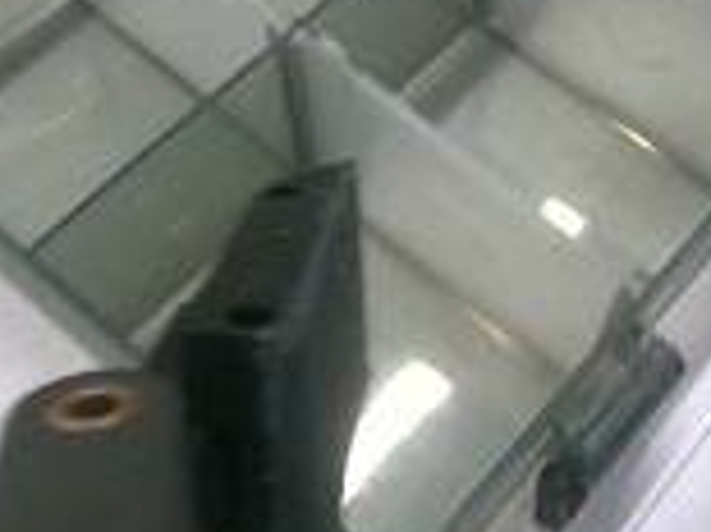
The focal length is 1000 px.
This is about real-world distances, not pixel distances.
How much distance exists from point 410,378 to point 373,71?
54 mm

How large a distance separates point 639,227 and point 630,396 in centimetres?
5.6

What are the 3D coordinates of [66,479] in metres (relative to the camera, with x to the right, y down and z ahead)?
(-0.020, 0.015, 0.073)

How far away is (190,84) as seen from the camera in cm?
19.4

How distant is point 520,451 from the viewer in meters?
0.117

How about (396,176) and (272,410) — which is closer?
(272,410)

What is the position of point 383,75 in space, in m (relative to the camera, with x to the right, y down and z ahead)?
(0.006, -0.034, 0.181)

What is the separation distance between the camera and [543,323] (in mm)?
155

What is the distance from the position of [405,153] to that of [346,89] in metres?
0.012

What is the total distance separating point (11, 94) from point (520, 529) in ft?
0.399

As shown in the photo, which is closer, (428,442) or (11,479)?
(11,479)

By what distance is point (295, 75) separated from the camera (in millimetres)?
152

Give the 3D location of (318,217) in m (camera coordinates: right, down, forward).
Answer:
(-0.003, -0.005, 0.102)

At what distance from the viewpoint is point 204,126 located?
0.478 feet

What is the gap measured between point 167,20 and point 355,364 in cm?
9.4

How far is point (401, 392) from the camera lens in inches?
6.51

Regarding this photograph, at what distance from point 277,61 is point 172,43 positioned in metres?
0.043

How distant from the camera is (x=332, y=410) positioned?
96 millimetres

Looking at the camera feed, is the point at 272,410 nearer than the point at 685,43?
Yes

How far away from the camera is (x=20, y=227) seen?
0.183 metres

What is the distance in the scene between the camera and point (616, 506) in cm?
15.5
